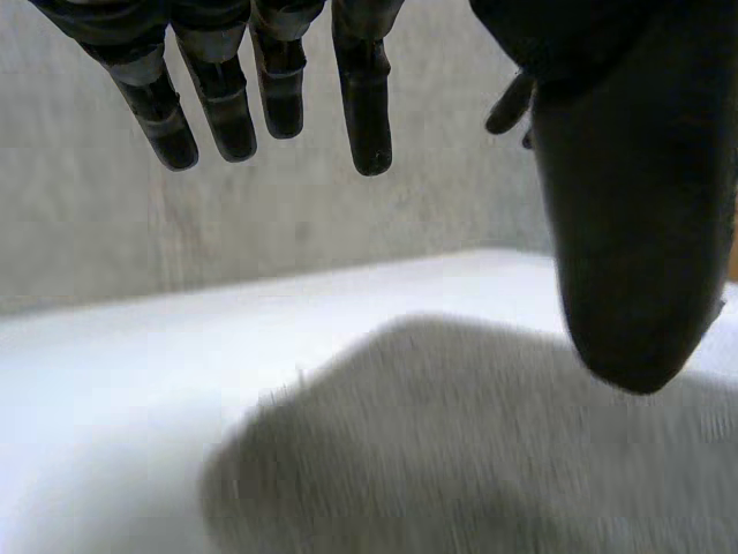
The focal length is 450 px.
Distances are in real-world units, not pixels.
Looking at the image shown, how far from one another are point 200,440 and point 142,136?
44.6 centimetres

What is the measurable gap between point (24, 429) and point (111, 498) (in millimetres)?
121

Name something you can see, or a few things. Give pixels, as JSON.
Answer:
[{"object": "towel", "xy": [461, 463]}]

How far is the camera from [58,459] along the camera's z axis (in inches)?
11.14

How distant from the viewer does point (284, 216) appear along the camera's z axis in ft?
2.32

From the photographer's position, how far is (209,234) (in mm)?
650

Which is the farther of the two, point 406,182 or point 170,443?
point 406,182

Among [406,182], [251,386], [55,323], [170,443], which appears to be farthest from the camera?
[406,182]

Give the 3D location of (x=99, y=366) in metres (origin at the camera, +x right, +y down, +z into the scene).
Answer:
(-0.248, 0.079, 0.412)

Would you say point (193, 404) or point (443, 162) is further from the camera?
point (443, 162)

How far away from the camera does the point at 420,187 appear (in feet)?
2.78

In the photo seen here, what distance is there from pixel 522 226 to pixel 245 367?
31.63 inches

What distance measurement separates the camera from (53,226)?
1.790 feet

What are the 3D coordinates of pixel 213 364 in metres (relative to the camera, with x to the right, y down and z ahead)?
(-0.144, 0.077, 0.415)

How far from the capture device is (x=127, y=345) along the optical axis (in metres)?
0.46

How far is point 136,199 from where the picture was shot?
0.59m

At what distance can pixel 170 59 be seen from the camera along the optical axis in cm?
58.2

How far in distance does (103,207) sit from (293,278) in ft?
0.92
